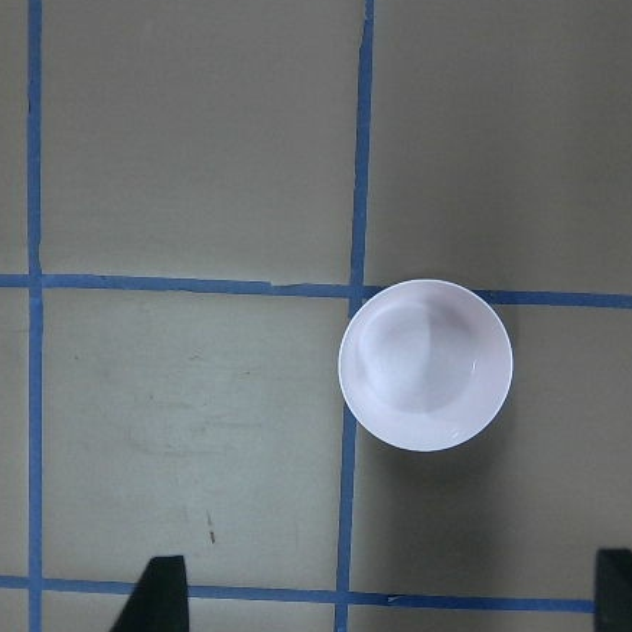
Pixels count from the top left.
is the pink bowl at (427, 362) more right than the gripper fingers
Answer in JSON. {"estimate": true}
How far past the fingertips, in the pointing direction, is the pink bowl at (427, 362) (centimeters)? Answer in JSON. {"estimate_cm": 34.2}
